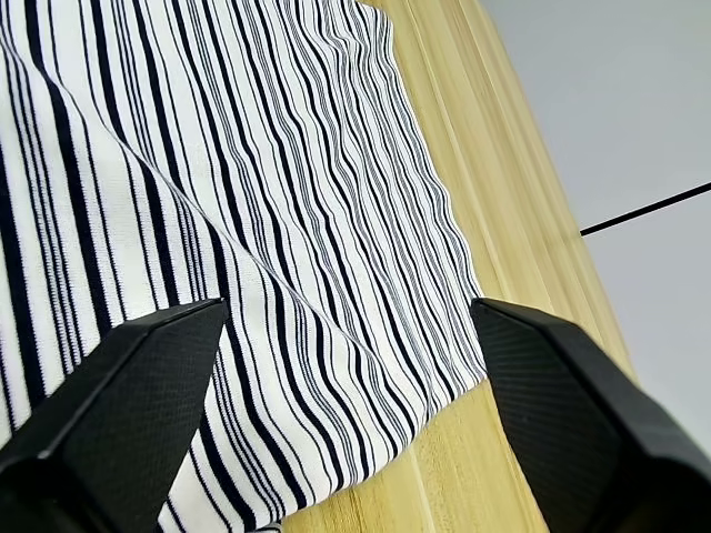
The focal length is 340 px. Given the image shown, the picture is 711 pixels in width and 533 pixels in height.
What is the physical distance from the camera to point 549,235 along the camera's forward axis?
510 millimetres

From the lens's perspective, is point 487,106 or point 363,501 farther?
point 487,106

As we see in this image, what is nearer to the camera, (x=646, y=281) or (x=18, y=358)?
(x=18, y=358)

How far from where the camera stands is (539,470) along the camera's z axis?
0.229 ft

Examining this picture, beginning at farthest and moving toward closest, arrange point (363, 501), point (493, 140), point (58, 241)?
point (493, 140), point (363, 501), point (58, 241)

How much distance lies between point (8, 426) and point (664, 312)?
1.170 m

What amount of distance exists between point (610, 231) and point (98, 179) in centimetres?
115.2

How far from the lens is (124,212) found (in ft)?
0.363

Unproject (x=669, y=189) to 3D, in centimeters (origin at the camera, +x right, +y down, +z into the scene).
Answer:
(80.6, -24.4, 85.2)

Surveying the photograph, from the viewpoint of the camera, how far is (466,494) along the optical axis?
18.4 centimetres

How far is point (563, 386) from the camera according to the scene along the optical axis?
60mm

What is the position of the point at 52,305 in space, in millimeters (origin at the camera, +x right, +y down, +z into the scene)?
(-80, 6, 89)

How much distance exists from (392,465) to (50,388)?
0.132 metres

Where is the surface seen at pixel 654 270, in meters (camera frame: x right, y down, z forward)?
(0.780, -0.038, 0.869)

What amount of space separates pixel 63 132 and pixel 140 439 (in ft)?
0.333

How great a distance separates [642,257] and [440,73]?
83.1cm

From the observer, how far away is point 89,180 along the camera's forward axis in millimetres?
106

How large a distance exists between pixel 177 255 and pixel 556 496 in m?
0.125

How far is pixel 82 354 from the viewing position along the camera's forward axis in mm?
90

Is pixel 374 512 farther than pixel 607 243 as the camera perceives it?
No

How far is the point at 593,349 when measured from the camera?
0.063 metres

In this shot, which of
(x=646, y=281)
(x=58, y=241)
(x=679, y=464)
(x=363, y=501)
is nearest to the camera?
(x=679, y=464)

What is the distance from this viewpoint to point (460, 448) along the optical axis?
0.195 m
